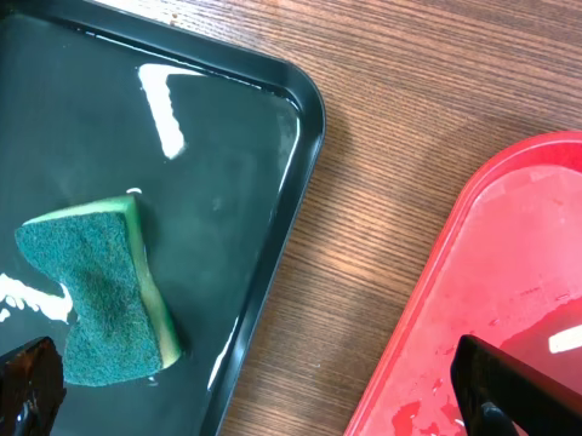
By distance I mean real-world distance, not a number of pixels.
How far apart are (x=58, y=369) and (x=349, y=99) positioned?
0.548 feet

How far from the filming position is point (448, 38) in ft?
0.634

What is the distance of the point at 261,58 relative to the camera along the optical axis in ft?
0.611

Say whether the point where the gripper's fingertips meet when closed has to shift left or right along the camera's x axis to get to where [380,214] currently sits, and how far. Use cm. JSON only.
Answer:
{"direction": "right", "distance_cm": 5.4}

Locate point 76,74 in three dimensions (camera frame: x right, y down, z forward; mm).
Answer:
(-111, -74, 194)

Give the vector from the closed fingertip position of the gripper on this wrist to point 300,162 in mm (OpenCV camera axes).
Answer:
(13, -62, 105)

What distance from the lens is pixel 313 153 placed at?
0.197 meters

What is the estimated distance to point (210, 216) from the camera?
205 millimetres

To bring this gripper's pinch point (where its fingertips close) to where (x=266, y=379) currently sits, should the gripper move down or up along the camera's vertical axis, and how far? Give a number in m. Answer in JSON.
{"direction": "down", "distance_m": 0.058}

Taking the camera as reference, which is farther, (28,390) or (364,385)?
(364,385)

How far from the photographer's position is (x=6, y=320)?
0.215 meters

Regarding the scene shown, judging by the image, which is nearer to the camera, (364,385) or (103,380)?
(103,380)

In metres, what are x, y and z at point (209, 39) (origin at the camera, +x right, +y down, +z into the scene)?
(-0.039, -0.086, 0.186)

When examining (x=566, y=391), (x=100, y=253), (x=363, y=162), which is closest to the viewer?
(x=566, y=391)

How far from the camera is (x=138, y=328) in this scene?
18.9 centimetres

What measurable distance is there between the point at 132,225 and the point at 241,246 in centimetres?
5.7

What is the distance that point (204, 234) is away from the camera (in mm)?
207

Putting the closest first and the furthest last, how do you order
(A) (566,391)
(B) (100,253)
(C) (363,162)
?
1. (A) (566,391)
2. (B) (100,253)
3. (C) (363,162)

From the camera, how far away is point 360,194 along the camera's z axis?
20.5 centimetres

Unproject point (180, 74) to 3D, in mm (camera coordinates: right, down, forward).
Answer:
(-56, -72, 194)

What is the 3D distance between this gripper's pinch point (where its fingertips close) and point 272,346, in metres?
0.129

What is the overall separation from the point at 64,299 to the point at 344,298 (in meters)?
0.157

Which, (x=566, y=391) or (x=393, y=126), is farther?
(x=393, y=126)

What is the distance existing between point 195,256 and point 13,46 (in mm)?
145

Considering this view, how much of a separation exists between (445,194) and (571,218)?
6.1 cm

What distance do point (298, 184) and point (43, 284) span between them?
0.155 m

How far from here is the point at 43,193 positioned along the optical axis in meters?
0.204
